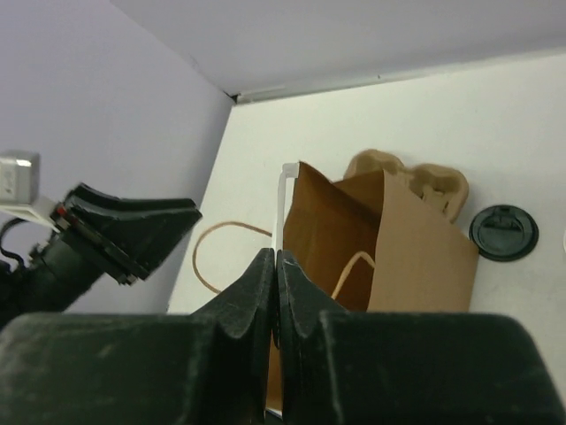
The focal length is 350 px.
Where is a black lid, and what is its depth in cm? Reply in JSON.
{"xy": [504, 230], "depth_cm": 51.4}
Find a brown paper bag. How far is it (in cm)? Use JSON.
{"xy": [366, 212], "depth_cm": 45.8}
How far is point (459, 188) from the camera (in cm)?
53.7
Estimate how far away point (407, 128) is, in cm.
68.2
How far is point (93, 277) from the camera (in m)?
0.33
